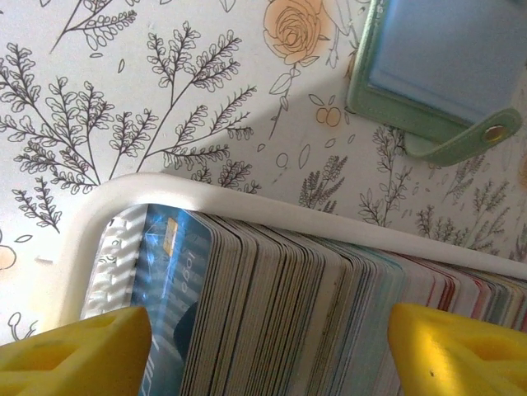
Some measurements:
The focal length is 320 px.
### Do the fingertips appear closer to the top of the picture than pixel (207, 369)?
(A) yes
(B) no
A

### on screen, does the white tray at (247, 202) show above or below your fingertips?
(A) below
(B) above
B

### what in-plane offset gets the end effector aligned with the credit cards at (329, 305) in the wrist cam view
1.8 cm right / 0.1 cm up.

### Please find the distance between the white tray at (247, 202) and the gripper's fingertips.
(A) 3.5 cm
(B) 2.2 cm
A

